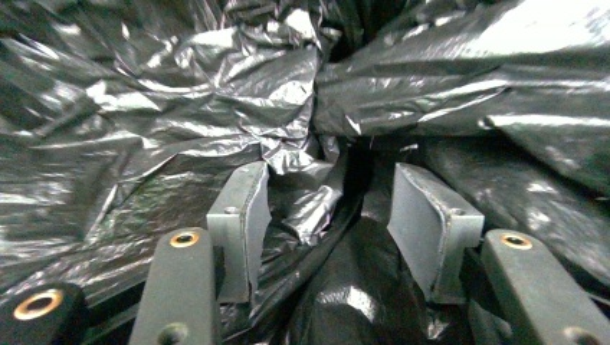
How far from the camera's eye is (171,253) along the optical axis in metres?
0.066

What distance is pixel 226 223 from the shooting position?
7.5cm
